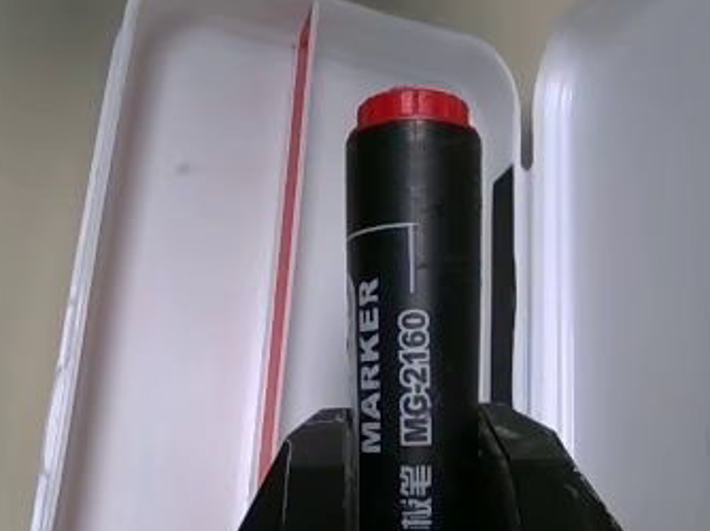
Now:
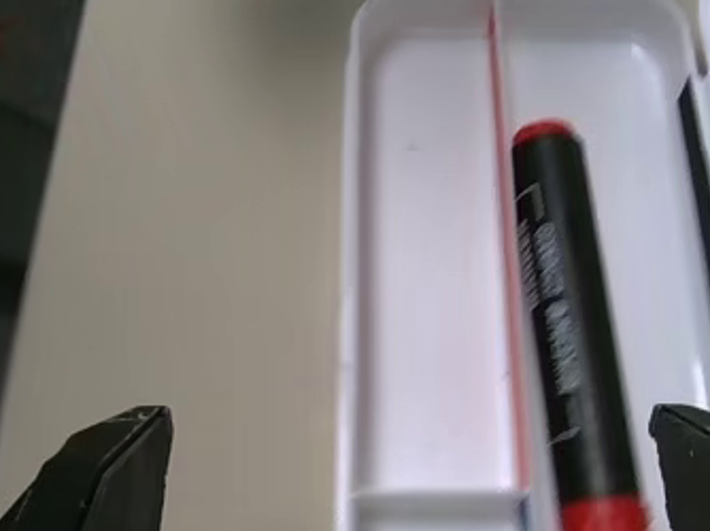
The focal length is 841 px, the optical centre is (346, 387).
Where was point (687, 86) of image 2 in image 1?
[509, 170]
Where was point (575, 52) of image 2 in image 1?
hidden
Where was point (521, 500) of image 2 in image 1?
out of view
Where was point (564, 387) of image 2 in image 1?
out of view
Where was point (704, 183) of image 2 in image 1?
[507, 293]
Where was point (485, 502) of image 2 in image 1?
out of view
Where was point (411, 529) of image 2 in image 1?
out of view
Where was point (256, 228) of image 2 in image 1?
out of view
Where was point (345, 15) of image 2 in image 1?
out of view
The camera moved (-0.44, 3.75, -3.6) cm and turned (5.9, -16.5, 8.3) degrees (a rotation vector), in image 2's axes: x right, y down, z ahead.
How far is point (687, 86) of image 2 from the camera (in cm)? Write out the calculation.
In image 1: (509, 170)
Lens distortion: small
Without the rotation = (509, 170) rotated by (-5.9, 16.5, -8.3) degrees = (744, 203)
Shift in y = 203 - 86 = 117 px
Pixels from centre = 203 - 387 = -184 px
Depth = (focal length × move down - pixels from centre × move ahead) / shift = (841 × 3.75 - (-184) × (-3.6)) / 117 = (3153.75 - 662.4) / 117 = 2491.35 / 117 = 21.3 cm
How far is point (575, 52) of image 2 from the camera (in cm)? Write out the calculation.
In image 1: hidden, so can't triangulate
Estimated depth ≈ 22.0 cm
